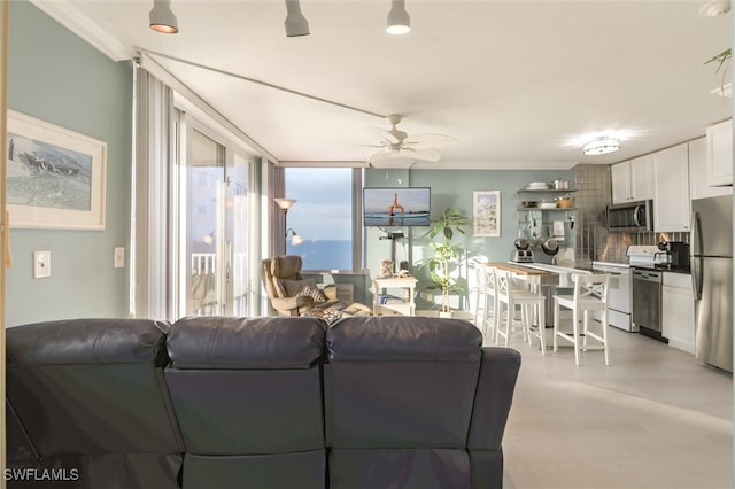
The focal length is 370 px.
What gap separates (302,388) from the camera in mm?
1342

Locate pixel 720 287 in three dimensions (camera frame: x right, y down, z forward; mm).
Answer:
(3368, 411, 3520)

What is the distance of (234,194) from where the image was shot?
15.3ft

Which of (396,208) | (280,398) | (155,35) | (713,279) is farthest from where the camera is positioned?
(396,208)

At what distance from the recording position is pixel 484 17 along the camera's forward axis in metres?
2.04

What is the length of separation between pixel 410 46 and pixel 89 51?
1927mm

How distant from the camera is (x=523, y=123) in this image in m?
3.90

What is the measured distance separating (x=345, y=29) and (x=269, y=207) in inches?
146

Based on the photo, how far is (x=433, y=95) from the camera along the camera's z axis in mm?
3180

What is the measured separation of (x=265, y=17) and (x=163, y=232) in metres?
1.59

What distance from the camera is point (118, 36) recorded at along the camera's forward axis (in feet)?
7.41

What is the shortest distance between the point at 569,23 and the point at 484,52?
50cm

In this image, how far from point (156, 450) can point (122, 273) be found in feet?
4.70

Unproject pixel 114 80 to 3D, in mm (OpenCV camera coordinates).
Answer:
(-1628, -1052, 2373)

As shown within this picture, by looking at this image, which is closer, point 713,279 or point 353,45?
point 353,45

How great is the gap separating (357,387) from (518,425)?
1738 mm

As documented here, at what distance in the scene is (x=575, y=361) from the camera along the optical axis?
3793mm

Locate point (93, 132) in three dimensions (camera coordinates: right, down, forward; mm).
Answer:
(-1631, -667, 2197)

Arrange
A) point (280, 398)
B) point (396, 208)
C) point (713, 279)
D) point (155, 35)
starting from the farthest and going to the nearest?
point (396, 208) → point (713, 279) → point (155, 35) → point (280, 398)

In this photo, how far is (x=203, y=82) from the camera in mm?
2934

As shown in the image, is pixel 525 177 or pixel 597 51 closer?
pixel 597 51

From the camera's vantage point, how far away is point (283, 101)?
11.0 feet

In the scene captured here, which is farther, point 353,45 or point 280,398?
point 353,45
